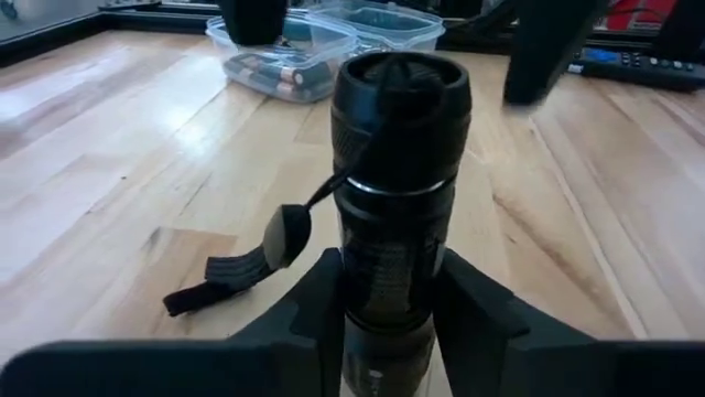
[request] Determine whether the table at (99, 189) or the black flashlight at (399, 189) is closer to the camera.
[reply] the black flashlight
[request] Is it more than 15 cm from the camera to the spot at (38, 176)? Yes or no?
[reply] yes
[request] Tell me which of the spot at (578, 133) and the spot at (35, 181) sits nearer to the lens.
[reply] the spot at (35, 181)
